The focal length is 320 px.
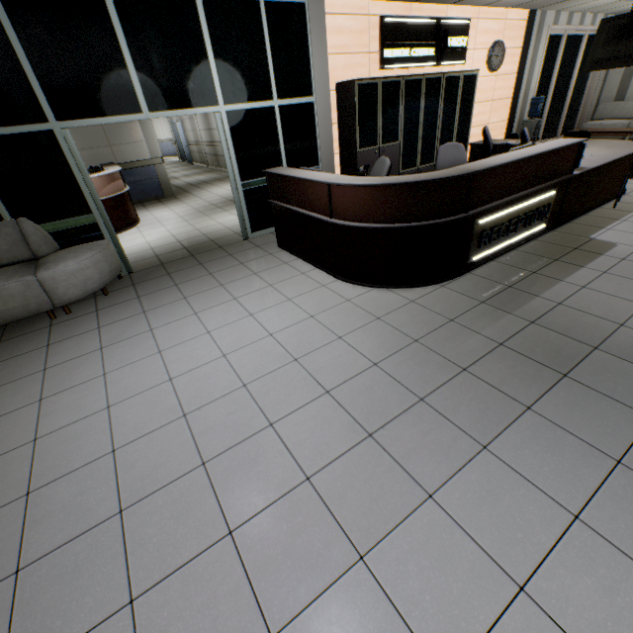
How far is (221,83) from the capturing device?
4.65m

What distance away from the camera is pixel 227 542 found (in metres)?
1.68

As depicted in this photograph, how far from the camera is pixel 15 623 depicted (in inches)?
58.4

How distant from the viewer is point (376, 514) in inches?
67.7

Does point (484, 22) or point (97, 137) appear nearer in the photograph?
point (484, 22)

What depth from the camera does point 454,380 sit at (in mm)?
2469

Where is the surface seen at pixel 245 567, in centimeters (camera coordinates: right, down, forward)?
(-35, 125, 158)

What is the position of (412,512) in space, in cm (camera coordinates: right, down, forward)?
(52, 106, 171)

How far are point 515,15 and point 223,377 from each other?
10098 mm

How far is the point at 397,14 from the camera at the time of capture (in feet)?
18.5

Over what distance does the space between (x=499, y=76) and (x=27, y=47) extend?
9.18 metres

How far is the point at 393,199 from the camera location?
3209 mm

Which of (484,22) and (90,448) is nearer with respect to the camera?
(90,448)

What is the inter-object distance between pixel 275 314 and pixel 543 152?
359 centimetres

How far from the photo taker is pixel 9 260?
3.94 m

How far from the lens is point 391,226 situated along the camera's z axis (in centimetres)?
329

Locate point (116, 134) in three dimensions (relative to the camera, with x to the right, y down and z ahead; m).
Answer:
(-5.56, -5.07, 8.79)

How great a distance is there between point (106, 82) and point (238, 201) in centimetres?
220

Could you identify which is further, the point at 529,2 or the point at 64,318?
the point at 529,2

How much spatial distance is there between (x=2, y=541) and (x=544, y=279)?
16.5 feet

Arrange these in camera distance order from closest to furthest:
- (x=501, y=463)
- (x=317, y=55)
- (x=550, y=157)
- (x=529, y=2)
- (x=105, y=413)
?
(x=501, y=463) < (x=105, y=413) < (x=550, y=157) < (x=317, y=55) < (x=529, y=2)

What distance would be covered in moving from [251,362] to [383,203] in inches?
81.5

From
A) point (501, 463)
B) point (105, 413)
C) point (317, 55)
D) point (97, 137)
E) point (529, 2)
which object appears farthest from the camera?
point (97, 137)
